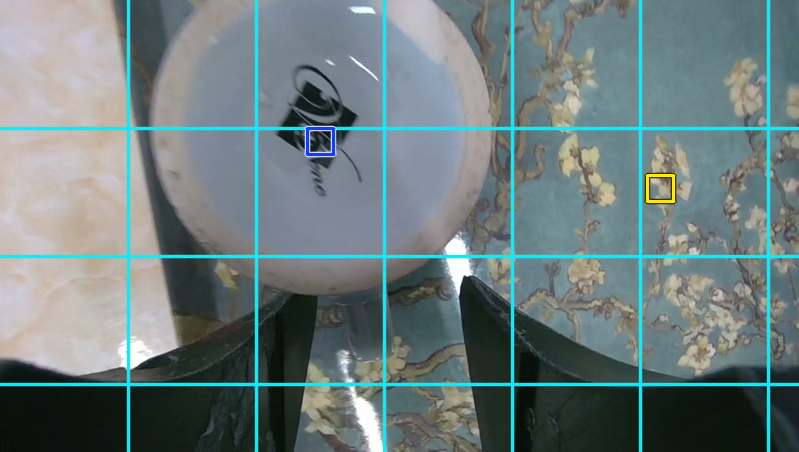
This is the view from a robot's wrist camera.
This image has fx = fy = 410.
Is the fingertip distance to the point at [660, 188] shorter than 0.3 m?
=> Yes.
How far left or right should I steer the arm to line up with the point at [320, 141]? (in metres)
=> Left 0.013 m.
